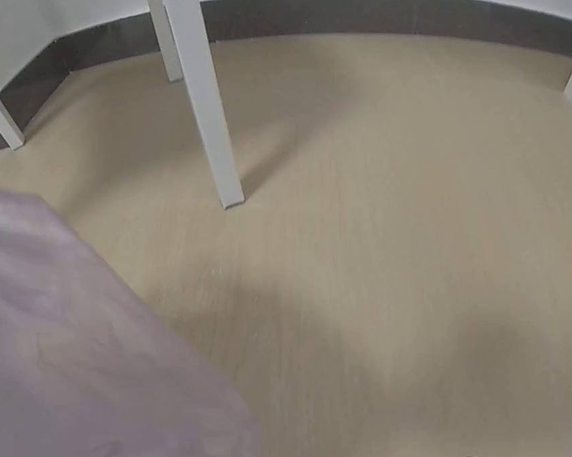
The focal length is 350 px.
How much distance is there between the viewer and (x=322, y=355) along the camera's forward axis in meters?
0.288

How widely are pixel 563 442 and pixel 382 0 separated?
0.789 metres

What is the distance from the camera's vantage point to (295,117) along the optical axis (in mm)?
517

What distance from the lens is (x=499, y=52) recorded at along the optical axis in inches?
26.09

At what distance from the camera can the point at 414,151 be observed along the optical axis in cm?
45.1

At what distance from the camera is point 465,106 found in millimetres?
521

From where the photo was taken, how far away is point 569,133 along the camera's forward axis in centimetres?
47.7

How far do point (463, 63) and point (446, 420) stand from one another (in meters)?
0.653

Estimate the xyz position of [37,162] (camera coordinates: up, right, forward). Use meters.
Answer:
(0.129, -0.425, 0.532)

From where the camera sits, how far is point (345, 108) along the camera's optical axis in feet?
1.719

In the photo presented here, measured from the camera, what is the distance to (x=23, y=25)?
0.590 m

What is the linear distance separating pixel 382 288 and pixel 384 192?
13.0 centimetres

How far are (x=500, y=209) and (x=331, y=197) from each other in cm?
20.3

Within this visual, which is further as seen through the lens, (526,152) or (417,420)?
(526,152)

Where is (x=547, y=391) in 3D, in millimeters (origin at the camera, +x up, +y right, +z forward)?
(-137, 237, 244)

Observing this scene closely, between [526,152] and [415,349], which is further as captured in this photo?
[526,152]

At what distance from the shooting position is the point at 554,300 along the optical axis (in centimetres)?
29.9

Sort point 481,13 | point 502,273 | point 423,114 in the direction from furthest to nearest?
point 481,13, point 423,114, point 502,273

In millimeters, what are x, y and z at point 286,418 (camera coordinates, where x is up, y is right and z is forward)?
(-153, 0, 255)

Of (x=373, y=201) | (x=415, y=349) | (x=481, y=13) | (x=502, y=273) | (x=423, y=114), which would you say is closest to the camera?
(x=415, y=349)

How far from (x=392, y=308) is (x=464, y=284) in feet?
0.268

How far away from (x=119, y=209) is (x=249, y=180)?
0.170m

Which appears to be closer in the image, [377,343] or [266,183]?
[377,343]
